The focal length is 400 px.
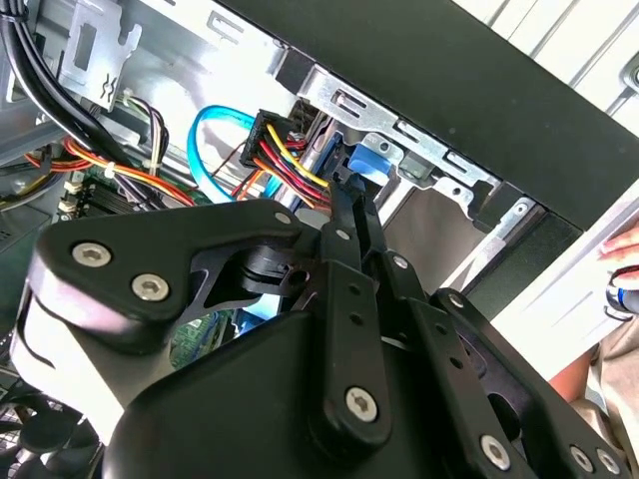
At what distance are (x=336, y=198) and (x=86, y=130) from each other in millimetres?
157

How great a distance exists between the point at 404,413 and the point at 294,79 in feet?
0.355

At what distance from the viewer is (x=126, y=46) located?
0.232m

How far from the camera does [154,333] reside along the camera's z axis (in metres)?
0.068

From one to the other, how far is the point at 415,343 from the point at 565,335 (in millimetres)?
399

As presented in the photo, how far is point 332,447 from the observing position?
2.39 inches

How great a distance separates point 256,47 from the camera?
0.129m

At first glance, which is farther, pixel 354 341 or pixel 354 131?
pixel 354 131

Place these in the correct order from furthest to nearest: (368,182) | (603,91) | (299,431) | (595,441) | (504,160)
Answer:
(603,91), (368,182), (504,160), (595,441), (299,431)

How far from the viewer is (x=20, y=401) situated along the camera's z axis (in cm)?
34.6

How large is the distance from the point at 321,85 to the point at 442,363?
97mm

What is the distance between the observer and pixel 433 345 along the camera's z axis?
0.087 meters

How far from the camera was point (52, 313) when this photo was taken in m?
0.068

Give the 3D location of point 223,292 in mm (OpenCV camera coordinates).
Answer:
(-27, 16, 112)

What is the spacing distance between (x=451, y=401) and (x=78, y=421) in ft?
1.293

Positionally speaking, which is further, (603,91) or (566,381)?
(566,381)

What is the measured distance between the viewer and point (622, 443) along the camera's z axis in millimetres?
533

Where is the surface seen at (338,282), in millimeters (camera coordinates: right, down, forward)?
(5, 11, 94)

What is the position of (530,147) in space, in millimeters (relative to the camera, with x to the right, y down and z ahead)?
(74, -32, 137)

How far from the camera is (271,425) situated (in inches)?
2.42

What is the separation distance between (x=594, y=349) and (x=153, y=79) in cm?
69.3

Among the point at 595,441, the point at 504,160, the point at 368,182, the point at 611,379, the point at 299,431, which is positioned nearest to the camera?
the point at 299,431

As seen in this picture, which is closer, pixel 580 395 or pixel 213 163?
pixel 213 163
